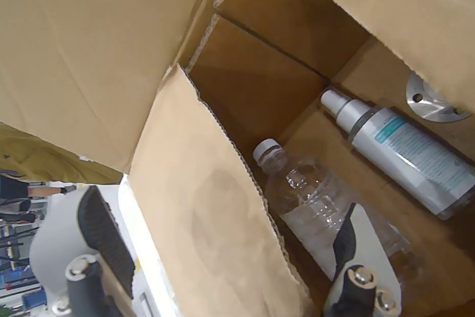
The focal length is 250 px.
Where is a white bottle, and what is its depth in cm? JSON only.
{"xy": [427, 169], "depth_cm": 16.5}
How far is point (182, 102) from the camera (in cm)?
14.6
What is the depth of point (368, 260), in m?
0.089
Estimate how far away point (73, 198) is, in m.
0.098
